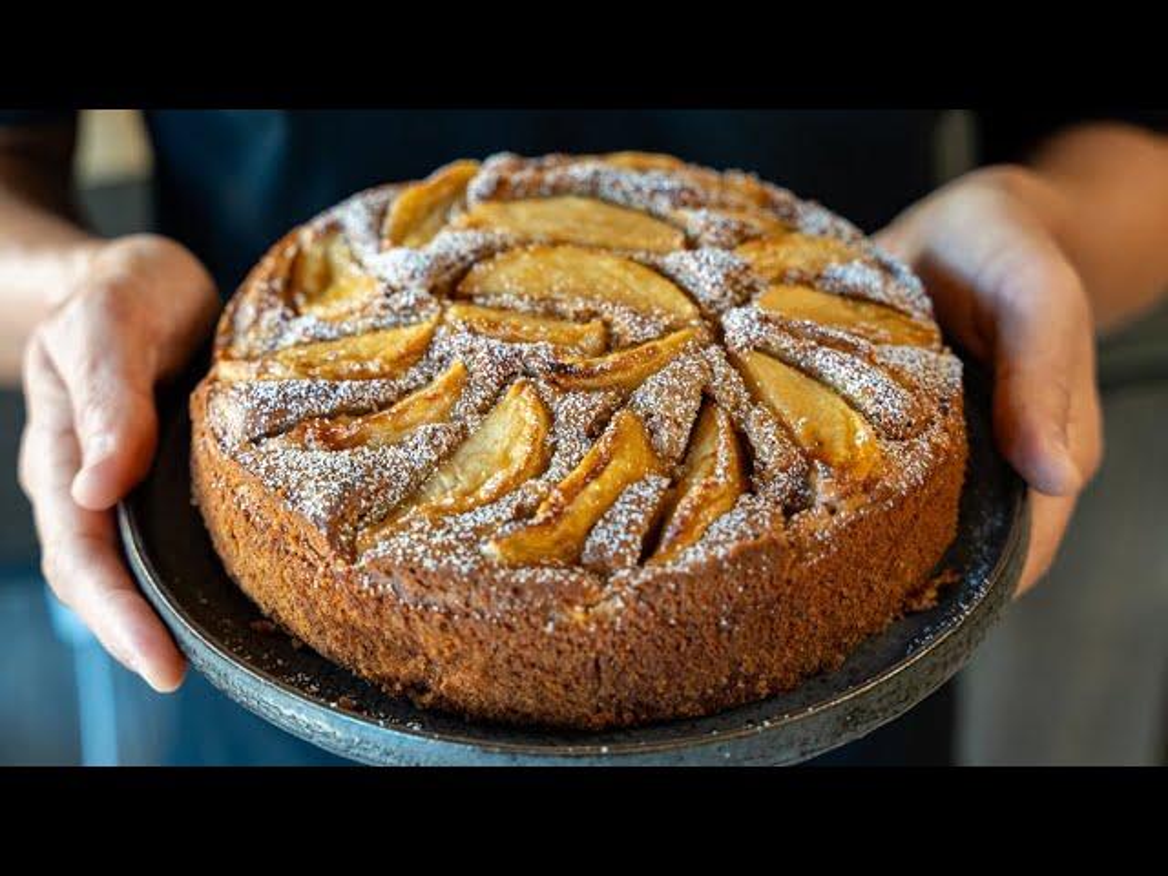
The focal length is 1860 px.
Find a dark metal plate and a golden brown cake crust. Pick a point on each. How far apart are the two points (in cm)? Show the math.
Dark metal plate: pixel (440, 736), depth: about 51.1 cm
Golden brown cake crust: pixel (575, 610), depth: about 51.8 cm
Offset across the image: about 5.0 cm
Depth offset = 51.8 - 51.1 = 0.7 cm
Total distance = sqrt(offset across the image^2 + depth offset^2) = sqrt(5.0^2 + 0.7^2) = 5.0 cm
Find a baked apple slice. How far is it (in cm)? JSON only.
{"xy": [577, 280], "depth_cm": 61.6}
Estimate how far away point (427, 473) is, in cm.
55.1
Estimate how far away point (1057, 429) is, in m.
0.598
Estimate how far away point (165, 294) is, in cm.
65.8
